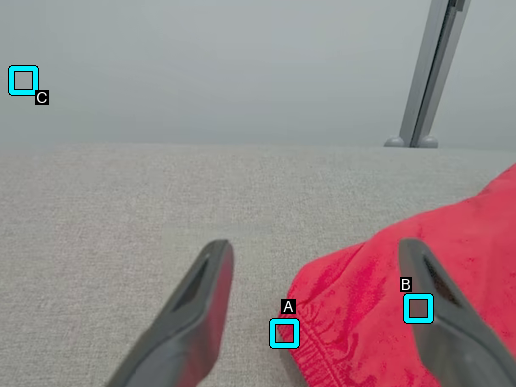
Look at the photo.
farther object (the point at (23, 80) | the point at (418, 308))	point at (23, 80)
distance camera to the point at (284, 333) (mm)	224
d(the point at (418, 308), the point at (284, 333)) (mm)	154
